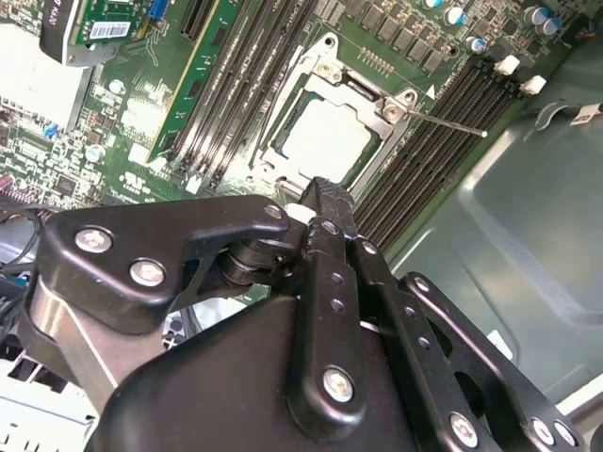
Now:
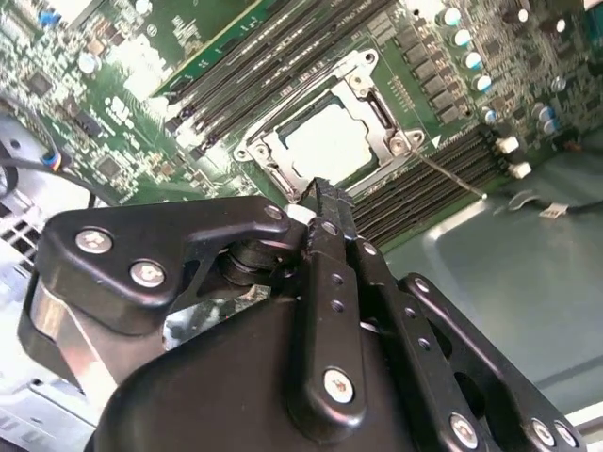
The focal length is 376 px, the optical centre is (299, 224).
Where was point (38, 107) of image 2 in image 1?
[72, 205]
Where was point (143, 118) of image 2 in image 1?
[155, 180]
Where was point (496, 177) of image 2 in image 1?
[511, 102]
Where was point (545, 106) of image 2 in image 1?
[536, 8]
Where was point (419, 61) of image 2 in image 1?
[379, 23]
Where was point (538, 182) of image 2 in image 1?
[561, 89]
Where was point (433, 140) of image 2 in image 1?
[428, 93]
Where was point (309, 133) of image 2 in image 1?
[301, 136]
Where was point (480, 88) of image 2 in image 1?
[452, 21]
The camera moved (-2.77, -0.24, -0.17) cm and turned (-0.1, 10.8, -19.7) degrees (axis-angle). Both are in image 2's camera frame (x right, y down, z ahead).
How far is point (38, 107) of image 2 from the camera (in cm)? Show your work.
Match in image 1: (72, 205)
Lens distortion: small
Without the rotation = (72, 205) rotated by (0.1, -10.8, 19.7) degrees = (-13, 102)
Disparity in x = -13 - 38 = -51 px
Pixels from centre = -13 - 299 = -312 px
Depth = (focal length * move right - pixels from centre * move ahead) / disparity = (376 * (-2.77) - (-312) * (-0.17)) / (-51) = (-1041.52 - 53.04) / (-51) = -1094.56 / (-51) = 21.5 cm
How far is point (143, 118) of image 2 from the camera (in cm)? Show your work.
Match in image 1: (155, 180)
Lens distortion: small
Without the rotation = (155, 180) rotated by (0.1, -10.8, 19.7) degrees = (94, 112)
Disparity in x = 94 - 143 = -49 px
Pixels from centre = 94 - 299 = -205 px
Depth = (focal length * move right - pixels from centre * move ahead) / disparity = (376 * (-2.77) - (-205) * (-0.17)) / (-49) = (-1041.52 - 34.85) / (-49) = -1076.37 / (-49) = 22.0 cm
